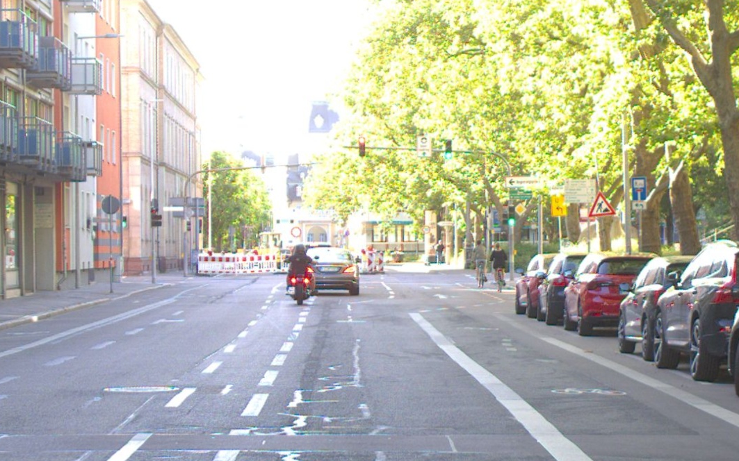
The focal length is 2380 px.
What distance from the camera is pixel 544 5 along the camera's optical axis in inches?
2812

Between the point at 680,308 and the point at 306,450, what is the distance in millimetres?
14518

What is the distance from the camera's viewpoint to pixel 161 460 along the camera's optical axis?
15967mm

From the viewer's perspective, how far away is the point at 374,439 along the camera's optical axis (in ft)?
58.4

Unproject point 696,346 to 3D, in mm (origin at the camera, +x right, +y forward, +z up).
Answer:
(4148, 30158, -1463)

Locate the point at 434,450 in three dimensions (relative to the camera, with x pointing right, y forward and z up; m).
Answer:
(0.46, 16.78, -1.54)

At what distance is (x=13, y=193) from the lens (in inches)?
2516

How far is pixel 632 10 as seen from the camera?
56.5 metres

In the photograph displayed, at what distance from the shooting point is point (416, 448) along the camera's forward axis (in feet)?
56.4

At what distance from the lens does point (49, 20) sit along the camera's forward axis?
63008 millimetres

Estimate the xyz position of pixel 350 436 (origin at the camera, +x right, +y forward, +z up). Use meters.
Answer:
(-0.15, 18.10, -1.56)

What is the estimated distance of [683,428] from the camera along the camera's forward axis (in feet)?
62.9

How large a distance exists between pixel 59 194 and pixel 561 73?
661 inches

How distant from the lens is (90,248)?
257 ft
